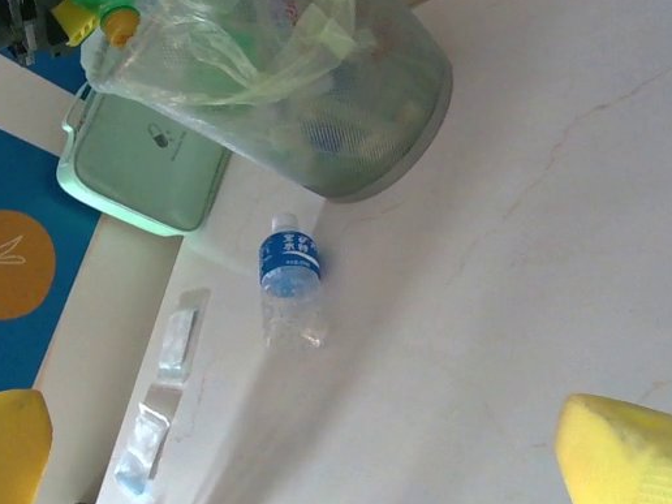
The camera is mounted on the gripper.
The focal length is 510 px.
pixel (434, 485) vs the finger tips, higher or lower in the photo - lower
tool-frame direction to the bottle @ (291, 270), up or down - down
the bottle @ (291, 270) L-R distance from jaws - left: 1.0 centimetres
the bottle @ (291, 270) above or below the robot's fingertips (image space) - above
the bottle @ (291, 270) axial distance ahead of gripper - 38.1 centimetres
